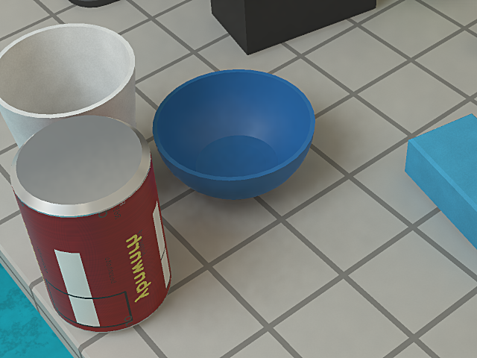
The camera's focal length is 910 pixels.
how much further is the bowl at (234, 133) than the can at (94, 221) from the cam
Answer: 17.6 cm
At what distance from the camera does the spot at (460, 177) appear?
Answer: 55.7 cm
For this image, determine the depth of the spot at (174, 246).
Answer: 57.4 cm
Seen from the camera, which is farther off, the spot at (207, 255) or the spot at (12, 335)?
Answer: The spot at (12, 335)
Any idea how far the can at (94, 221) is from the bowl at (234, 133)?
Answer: 19.7 cm
